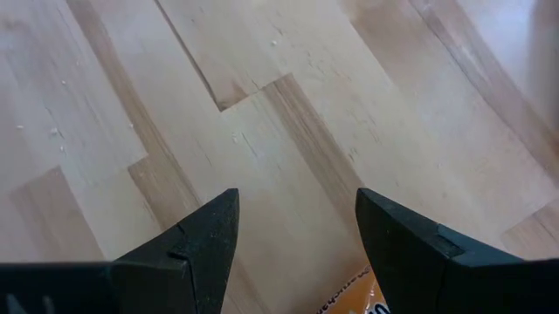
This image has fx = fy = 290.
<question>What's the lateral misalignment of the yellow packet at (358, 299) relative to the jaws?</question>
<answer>That's 2.7 centimetres right.</answer>
